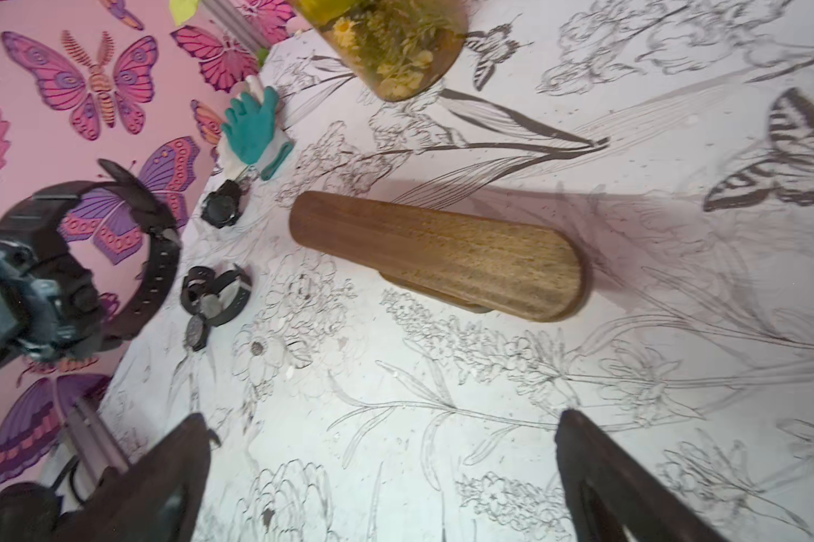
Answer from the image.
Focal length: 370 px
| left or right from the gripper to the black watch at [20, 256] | left |
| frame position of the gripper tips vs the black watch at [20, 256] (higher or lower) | lower |
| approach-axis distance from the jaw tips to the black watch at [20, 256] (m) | 0.055 |
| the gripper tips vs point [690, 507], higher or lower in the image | higher |
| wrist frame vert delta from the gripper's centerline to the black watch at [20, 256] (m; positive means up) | 0.016 |
